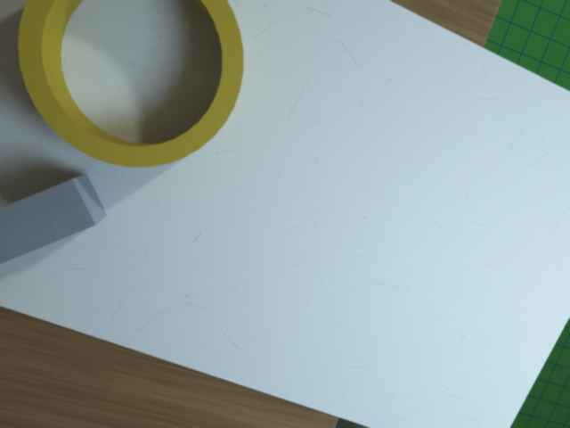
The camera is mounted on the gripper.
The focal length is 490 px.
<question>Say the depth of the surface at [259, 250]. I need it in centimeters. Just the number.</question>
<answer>25.8</answer>
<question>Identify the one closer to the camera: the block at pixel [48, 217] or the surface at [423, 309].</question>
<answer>block at pixel [48, 217]</answer>
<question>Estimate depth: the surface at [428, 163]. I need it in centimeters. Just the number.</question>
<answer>25.8</answer>
